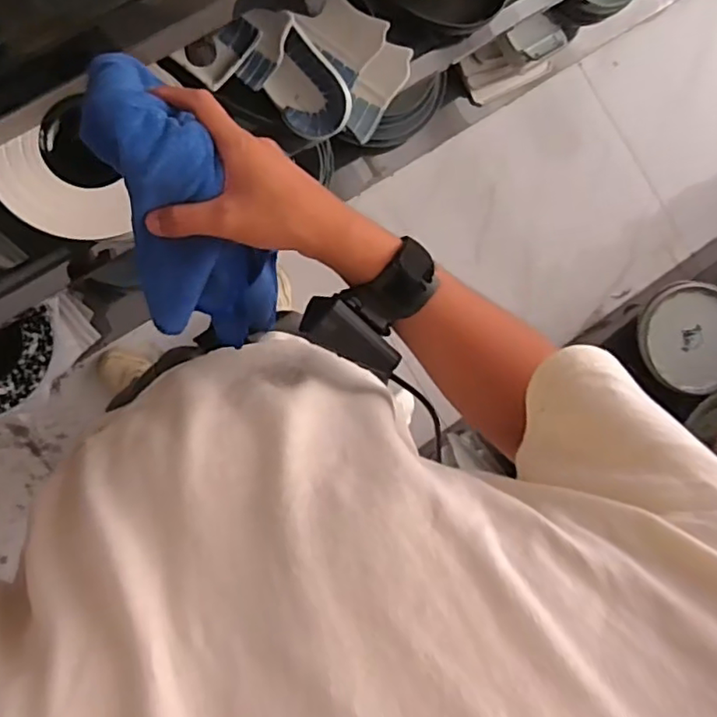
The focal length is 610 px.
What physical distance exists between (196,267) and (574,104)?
4.756 ft

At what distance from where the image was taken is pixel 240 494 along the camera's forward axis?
0.307 meters

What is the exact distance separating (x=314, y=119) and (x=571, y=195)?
0.960 meters

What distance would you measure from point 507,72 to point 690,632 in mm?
1320

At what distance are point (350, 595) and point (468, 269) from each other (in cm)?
136.0

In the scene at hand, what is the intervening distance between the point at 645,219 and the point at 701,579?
1527 mm

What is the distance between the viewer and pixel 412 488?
0.917 ft

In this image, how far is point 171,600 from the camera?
10.43 inches

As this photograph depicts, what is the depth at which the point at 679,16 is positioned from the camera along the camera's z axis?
1.569 m

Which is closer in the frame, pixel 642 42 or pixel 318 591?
pixel 318 591

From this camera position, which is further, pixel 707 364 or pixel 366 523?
pixel 707 364

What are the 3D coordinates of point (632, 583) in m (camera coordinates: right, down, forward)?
(0.090, 0.072, 0.230)

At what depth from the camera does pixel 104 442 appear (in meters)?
0.410

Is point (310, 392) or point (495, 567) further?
point (310, 392)

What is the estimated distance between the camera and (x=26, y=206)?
1.799ft

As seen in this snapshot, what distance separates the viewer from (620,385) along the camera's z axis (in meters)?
0.319

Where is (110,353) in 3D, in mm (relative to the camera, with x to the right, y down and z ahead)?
(-561, -22, 1334)

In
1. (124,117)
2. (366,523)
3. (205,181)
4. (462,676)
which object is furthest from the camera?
(205,181)

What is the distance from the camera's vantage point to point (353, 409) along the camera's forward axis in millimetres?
387

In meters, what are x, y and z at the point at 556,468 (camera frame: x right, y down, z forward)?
(0.099, 0.051, 0.335)

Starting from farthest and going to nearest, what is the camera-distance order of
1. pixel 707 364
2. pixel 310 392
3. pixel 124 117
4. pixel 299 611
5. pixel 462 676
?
pixel 707 364 > pixel 310 392 > pixel 124 117 > pixel 299 611 > pixel 462 676

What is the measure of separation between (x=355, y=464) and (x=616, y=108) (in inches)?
67.19

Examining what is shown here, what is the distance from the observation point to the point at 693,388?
4.780ft
